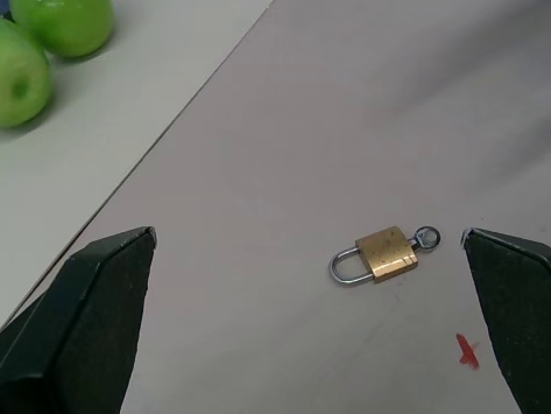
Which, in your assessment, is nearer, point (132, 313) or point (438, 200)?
point (132, 313)

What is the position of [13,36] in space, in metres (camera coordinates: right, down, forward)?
(-0.163, -0.106, 0.281)

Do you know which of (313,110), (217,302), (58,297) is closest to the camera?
(58,297)

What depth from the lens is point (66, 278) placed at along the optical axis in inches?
2.78

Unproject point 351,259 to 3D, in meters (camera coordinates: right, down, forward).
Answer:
(0.035, 0.024, 0.212)

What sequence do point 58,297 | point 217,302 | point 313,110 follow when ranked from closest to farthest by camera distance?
1. point 58,297
2. point 217,302
3. point 313,110

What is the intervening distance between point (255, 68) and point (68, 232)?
162 mm

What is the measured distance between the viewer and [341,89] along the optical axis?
285 millimetres

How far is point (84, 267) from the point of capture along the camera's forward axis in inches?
2.88

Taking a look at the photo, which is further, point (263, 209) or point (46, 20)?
point (46, 20)

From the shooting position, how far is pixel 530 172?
0.224m

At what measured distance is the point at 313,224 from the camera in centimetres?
22.6

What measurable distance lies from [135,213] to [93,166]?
0.172 feet

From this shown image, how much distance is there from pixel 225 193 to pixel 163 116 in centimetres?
8.3

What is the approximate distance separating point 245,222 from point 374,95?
11.4cm

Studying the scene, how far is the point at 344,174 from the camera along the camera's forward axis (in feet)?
0.796

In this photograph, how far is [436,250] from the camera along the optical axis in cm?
20.9

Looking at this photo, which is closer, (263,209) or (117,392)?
(117,392)

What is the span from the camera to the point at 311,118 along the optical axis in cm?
27.4

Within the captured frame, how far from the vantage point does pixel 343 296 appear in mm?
202

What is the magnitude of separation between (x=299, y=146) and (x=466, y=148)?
88 mm

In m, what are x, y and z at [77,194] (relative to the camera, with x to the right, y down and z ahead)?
(-0.116, -0.008, 0.266)

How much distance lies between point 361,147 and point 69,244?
0.167m
